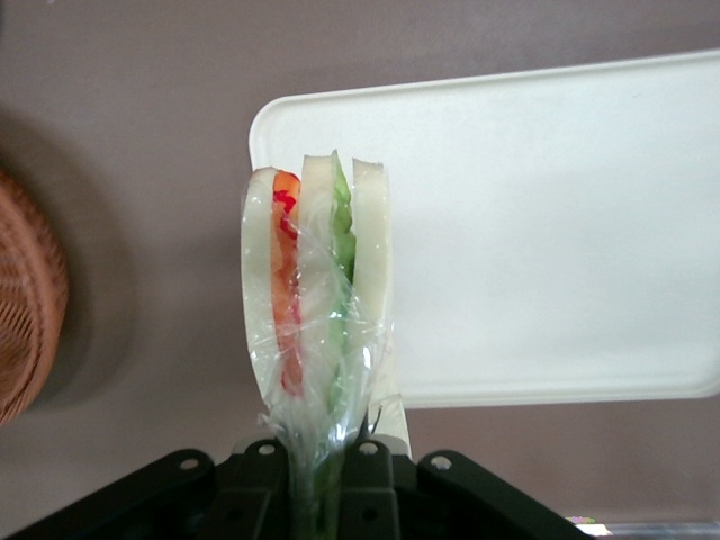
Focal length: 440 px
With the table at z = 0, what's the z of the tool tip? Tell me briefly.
I'd estimate 20.7cm.
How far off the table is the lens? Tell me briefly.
The camera is at 34.6cm.
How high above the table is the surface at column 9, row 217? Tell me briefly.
It's 5.8cm up.
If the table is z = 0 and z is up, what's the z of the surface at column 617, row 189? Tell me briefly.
Its height is 0.0cm.
